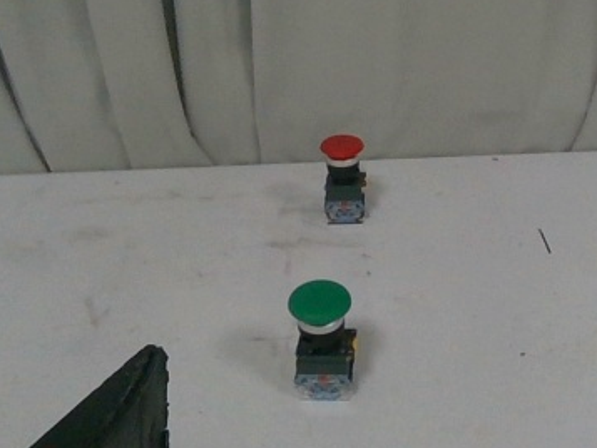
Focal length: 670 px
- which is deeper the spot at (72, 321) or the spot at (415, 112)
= spot at (415, 112)
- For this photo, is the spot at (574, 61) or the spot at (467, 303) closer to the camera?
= spot at (467, 303)
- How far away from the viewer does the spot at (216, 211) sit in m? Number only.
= 0.650
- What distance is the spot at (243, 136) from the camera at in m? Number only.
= 0.697
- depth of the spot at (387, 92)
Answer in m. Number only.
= 0.649
